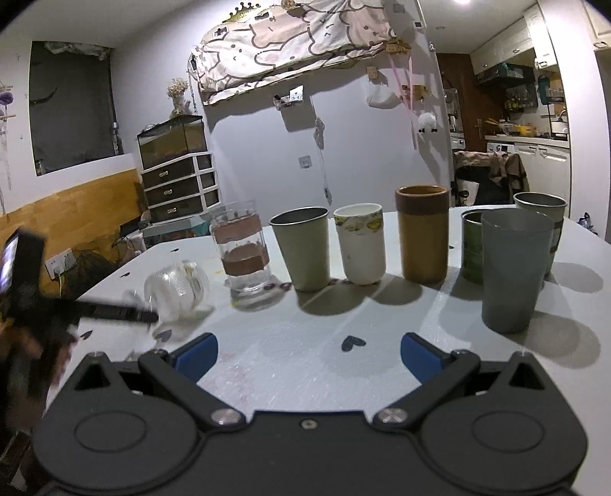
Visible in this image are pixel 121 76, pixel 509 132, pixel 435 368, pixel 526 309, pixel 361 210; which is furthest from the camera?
pixel 509 132

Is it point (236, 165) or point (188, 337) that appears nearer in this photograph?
point (188, 337)

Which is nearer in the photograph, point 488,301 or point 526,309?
point 526,309

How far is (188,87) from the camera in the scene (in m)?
1.103

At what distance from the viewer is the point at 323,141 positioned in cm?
116.9

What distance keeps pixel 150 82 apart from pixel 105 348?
1519 millimetres

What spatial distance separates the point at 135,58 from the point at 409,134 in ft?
5.234

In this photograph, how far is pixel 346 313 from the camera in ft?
1.054

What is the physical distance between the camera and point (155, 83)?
1.143 metres

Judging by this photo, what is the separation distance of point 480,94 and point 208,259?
346.7cm

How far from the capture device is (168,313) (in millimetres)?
323

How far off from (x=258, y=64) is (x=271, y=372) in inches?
49.95

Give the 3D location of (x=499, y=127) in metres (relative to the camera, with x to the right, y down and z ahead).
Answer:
(1.993, -1.452, 2.272)

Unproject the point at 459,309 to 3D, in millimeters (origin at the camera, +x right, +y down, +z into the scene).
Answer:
(162, 50, 280)

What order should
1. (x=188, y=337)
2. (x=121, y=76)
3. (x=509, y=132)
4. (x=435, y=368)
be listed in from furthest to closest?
(x=509, y=132)
(x=121, y=76)
(x=188, y=337)
(x=435, y=368)

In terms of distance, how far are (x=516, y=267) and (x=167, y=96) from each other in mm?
1622

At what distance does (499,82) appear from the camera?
2.041 m

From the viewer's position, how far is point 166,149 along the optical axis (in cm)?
111.9

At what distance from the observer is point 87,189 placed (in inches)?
40.73

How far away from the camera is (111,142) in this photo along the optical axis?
1.246 metres

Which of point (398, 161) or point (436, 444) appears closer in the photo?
point (436, 444)

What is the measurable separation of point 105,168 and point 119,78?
0.629m

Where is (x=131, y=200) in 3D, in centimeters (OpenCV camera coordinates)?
(-102.0, -36.1, 133.8)
